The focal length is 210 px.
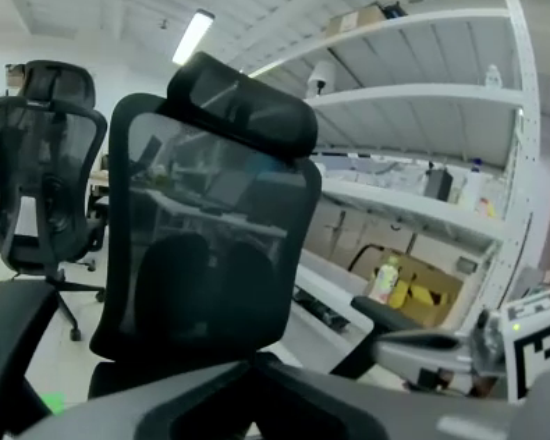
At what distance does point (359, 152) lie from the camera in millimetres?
1404

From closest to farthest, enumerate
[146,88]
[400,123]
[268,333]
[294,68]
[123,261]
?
[123,261], [268,333], [400,123], [294,68], [146,88]

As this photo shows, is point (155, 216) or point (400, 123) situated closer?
point (155, 216)

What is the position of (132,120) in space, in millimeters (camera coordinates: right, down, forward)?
(-245, -191, 319)

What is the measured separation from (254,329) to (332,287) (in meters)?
0.45

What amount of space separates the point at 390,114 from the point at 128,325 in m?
1.17

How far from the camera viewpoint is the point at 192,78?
0.36 meters

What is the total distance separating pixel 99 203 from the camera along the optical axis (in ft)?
2.69

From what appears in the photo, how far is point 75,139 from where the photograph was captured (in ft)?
1.83

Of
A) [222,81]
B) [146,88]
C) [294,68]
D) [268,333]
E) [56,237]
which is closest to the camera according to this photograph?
[222,81]

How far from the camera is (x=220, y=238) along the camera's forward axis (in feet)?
1.36

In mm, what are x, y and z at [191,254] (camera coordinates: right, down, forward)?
(-161, 63, 379)

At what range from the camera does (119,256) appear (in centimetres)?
29.2

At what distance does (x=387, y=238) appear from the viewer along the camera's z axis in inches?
66.46

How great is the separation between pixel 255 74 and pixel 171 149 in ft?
5.07

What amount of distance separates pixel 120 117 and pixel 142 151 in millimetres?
76

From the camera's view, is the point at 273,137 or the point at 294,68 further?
the point at 294,68

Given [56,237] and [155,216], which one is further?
[56,237]

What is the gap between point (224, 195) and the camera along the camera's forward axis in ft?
1.40

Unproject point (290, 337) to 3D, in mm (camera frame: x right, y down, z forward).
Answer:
(112, 721, 1171)

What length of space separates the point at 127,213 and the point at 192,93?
10.39 inches

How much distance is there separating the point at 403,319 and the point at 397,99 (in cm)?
77.2

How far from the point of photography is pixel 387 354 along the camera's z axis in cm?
16.1
